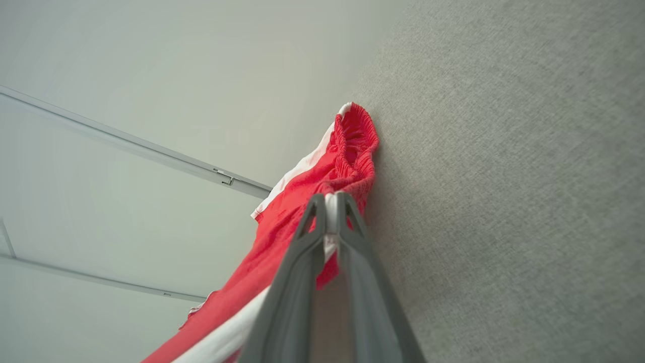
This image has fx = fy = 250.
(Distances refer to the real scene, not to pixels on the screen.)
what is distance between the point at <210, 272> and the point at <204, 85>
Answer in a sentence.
The point at <210, 272> and the point at <204, 85> are 92.5 centimeters apart.
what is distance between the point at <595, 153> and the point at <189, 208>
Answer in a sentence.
The point at <595, 153> and the point at <189, 208> are 103.9 centimeters apart.
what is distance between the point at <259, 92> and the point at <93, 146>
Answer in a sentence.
The point at <259, 92> and the point at <93, 146> are 55.1 centimeters apart.
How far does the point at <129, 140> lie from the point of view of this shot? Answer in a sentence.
In this image, the depth of the point at <129, 140> is roughly 73.5 centimeters.
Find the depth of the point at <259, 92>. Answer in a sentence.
From the viewpoint of this photo, the point at <259, 92> is 67.5 centimeters away.
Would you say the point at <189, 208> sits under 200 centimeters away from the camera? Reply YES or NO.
YES
